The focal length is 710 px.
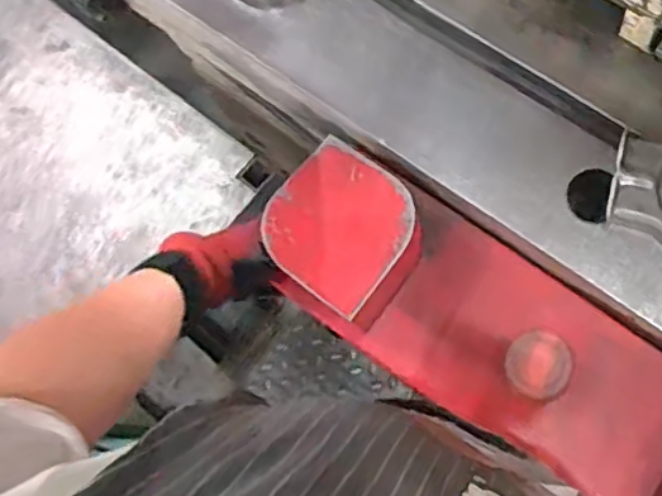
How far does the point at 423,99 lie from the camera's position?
0.653 meters

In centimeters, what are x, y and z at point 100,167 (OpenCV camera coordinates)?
(-33.4, -12.9, 116.5)

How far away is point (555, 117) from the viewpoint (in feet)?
2.023

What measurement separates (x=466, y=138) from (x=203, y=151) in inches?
22.04

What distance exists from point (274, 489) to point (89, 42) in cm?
110.4

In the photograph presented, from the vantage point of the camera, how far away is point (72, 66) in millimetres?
1220

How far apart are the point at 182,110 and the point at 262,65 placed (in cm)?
46.3

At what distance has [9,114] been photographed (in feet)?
3.984

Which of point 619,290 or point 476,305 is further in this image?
point 476,305

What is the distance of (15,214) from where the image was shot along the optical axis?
1205 mm

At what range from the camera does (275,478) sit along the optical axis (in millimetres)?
284

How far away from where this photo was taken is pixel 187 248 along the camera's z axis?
0.601 metres

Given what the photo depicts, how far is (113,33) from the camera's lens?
1.885 meters

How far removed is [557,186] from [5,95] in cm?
95.6

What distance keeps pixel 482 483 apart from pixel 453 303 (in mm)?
348

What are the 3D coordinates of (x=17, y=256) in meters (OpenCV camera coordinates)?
(-0.446, 0.003, 1.180)

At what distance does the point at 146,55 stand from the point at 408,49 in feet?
4.686

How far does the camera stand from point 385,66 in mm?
671

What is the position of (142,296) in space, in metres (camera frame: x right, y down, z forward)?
(-0.125, 0.031, 0.542)
